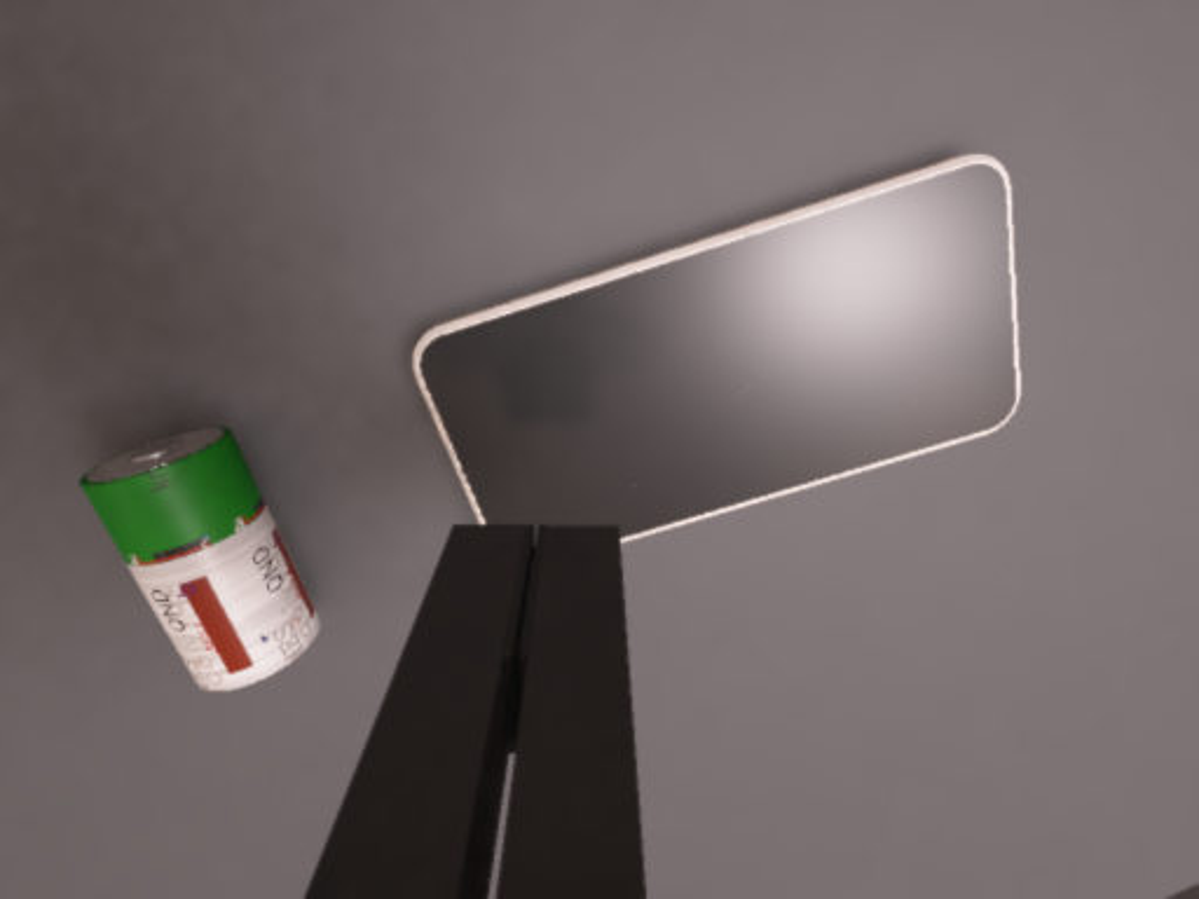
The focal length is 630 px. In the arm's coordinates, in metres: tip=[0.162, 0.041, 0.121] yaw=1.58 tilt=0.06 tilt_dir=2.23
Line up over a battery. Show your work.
Battery: pixel (207, 556)
Where the gripper would land: (545, 457)
Gap right in the image ≈ -0.080 m
Gap up in the image ≈ -0.015 m
Image right, in the arm's axes = (cos(yaw), sin(yaw)) = (cos(1.58), sin(1.58)) = (-0.009, 1.000)
Image up, in the arm's axes = (-sin(yaw), cos(yaw)) = (-1.000, -0.009)
Move = gap right × image right + gap up × image up = -0.080 × (-0.009, 1.000) + (-0.015) × (-1.000, -0.009) = (0.016, -0.080) m
Goal = tip + move = (0.162, 0.041) + (0.016, -0.080) = (0.178, -0.039) m
Distance to move = √(0.016² + (-0.080)²) = 0.082 m
Already lined up (within 0.02 m)? 0.082 ≥ 0.02, so no
